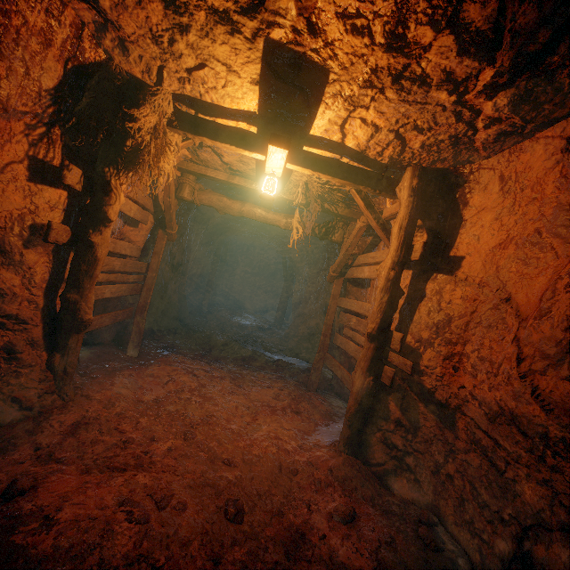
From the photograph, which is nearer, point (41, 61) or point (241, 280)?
point (41, 61)

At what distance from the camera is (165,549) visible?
2.16 metres

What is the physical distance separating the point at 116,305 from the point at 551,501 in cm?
751

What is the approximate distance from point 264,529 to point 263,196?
4030 millimetres

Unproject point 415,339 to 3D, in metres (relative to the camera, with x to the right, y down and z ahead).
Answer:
(1.79, 0.75, 3.91)

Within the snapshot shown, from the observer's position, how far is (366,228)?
5.59 meters

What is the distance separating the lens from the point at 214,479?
10.5 feet

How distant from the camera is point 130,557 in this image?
2.04 m

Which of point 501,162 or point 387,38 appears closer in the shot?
point 387,38

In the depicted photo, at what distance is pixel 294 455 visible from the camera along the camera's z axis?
4.00m

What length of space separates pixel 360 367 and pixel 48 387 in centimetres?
414

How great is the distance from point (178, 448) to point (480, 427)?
347 cm

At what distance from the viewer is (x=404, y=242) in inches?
161

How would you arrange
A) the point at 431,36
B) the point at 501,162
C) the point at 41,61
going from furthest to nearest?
1. the point at 501,162
2. the point at 41,61
3. the point at 431,36

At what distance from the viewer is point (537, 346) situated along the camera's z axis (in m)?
2.41

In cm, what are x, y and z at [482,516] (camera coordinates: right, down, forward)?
(192, 225, 278)

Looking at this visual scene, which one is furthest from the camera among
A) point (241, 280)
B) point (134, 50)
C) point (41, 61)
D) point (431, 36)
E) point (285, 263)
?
point (241, 280)

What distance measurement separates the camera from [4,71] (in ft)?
8.48

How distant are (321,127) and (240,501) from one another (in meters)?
4.57

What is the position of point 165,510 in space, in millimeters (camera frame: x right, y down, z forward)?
(-1055, 1988, 2510)

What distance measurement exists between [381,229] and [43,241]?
4.83m

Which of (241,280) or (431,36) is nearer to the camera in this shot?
(431,36)

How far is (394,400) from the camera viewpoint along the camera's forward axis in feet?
13.2
